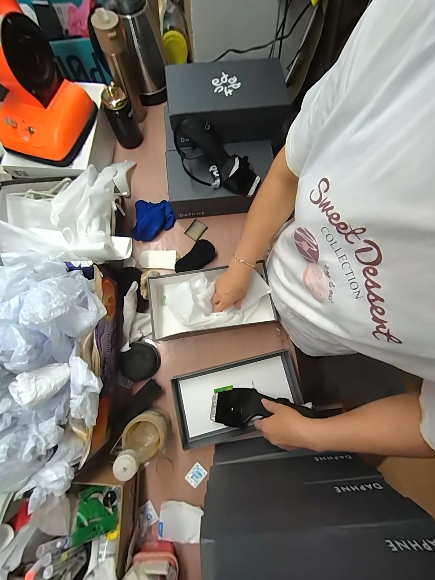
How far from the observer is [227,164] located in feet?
1.947

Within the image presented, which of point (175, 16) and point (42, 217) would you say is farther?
point (175, 16)

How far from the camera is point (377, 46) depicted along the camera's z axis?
18.5 centimetres

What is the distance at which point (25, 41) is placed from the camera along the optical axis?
0.430 metres

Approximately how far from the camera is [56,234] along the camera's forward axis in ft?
1.787

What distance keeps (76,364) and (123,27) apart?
0.872 meters

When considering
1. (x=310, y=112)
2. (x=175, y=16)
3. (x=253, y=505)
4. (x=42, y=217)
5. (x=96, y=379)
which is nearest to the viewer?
(x=310, y=112)

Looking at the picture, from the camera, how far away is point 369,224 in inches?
8.53

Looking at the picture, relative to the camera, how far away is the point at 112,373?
0.532 metres

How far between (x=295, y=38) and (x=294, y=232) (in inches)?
28.92

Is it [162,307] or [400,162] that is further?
[162,307]

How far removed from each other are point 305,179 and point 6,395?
581 mm

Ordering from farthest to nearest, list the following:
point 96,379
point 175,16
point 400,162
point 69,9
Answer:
point 175,16 > point 69,9 > point 96,379 > point 400,162

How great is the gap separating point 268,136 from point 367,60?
1.658 ft

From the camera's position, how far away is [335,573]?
0.715 feet

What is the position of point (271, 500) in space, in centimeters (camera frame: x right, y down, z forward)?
(8.1, 31.4, 33.2)

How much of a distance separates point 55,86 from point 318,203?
2.235 ft

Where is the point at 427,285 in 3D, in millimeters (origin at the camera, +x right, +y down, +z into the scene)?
(181, -4, 191)

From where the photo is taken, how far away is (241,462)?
45.1 centimetres

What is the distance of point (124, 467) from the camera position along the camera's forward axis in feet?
1.213

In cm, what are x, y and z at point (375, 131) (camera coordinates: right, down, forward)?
(14.3, -14.3, 20.1)

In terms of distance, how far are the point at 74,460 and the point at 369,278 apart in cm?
55.5

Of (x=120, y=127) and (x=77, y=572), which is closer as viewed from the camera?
(x=77, y=572)
